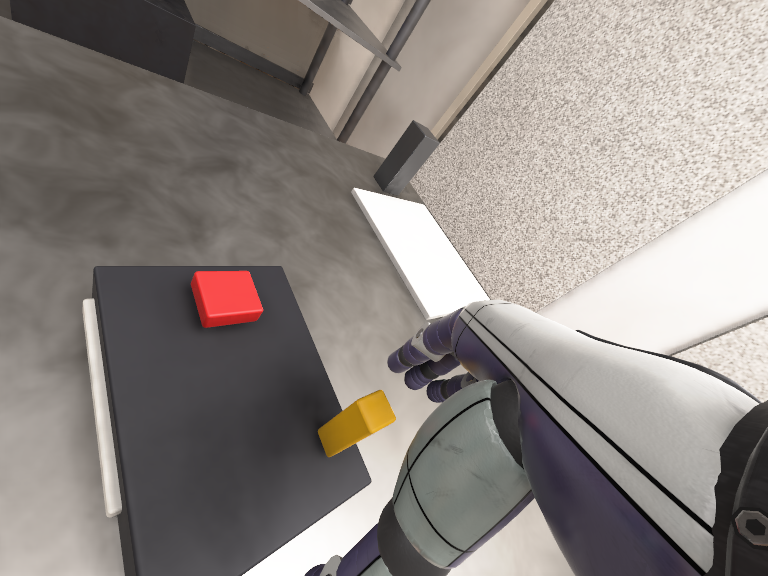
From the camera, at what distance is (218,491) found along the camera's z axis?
154mm

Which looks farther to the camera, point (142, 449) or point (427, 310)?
point (427, 310)

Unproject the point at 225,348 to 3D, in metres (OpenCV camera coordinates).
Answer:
(-0.101, 0.038, 0.198)

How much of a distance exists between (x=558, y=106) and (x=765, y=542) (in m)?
1.330

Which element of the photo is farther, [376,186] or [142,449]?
[376,186]

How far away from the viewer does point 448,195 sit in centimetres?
136.3

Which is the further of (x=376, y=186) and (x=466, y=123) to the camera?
(x=466, y=123)

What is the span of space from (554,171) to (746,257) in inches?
21.55

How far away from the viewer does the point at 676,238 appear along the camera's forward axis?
893 mm

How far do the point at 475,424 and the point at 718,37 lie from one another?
4.274 ft

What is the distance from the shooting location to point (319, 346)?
33.4 centimetres

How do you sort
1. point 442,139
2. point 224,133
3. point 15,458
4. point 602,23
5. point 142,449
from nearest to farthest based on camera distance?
point 142,449, point 15,458, point 224,133, point 602,23, point 442,139

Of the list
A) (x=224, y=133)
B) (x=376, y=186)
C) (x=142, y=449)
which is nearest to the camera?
(x=142, y=449)

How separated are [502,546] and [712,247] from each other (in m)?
1.006

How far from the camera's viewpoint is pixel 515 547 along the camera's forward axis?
12.98 inches

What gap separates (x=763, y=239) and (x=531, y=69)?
850 mm

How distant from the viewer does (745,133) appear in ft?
2.557

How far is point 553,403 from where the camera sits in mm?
62

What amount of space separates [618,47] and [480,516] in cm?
135.4

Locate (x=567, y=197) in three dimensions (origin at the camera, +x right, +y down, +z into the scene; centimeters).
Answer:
(62.1, -30.6, 105.2)

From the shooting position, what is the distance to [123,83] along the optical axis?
396 millimetres

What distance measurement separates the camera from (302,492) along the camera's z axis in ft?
0.576

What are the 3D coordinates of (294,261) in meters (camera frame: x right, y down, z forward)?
(-0.112, -0.033, 0.388)
